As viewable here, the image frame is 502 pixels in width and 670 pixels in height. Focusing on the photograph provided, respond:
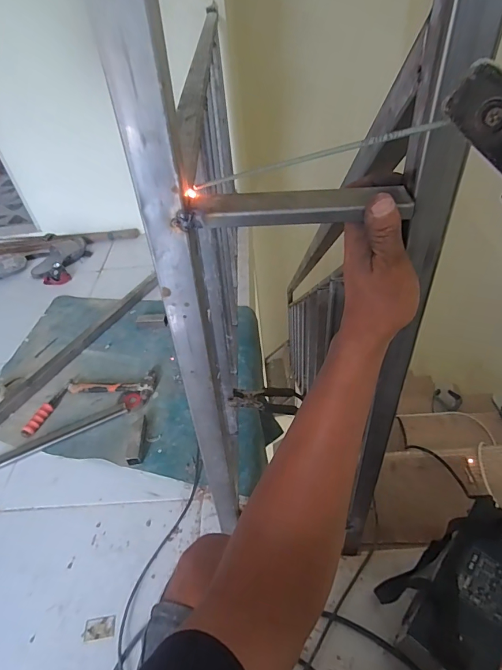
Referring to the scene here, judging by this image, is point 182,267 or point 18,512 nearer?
point 182,267

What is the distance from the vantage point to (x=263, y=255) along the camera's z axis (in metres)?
2.315

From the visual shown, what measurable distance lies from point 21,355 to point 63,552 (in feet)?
2.358

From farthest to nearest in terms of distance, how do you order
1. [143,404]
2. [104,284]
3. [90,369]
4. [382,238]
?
1. [104,284]
2. [90,369]
3. [143,404]
4. [382,238]

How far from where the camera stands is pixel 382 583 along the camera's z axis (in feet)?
2.476

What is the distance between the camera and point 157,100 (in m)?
0.244

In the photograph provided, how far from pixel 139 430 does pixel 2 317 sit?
841mm

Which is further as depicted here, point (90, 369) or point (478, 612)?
point (90, 369)

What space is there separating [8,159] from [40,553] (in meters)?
1.593

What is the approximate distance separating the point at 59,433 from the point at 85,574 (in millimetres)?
398

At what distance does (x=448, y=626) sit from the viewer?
56.1 centimetres

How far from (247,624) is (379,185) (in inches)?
13.72

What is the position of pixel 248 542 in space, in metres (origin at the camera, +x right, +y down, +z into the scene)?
(-0.002, 0.164, 0.311)

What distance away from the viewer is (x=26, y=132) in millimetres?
1677

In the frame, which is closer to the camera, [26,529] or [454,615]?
[454,615]

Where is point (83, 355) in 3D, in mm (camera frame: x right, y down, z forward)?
(-555, 68, 1308)

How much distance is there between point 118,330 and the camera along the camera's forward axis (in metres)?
1.372

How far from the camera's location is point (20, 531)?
90.5 centimetres

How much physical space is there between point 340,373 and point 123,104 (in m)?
0.246

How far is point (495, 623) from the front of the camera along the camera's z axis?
0.565 metres

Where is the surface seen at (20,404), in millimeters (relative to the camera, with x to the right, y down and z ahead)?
(-686, 207, 1170)

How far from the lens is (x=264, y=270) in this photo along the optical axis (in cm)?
235.6

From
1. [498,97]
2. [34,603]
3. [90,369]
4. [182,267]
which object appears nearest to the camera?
[498,97]
